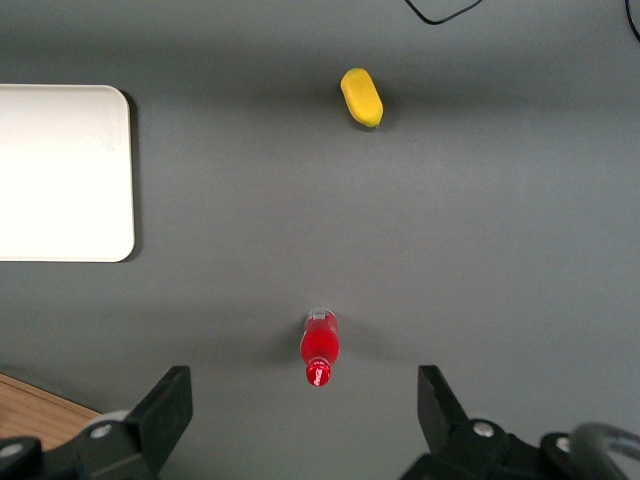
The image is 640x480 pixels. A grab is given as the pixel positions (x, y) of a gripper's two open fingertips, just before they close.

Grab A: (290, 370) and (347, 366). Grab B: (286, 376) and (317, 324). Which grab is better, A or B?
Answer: A

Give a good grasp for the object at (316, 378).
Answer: [[299, 363], [338, 364]]

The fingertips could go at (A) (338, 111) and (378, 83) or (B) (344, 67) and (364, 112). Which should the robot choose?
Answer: A

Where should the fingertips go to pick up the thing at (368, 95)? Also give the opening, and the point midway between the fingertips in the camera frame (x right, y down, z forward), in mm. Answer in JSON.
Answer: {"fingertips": [[341, 111], [379, 91]], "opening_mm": 63, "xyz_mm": [52, -203, 560]}

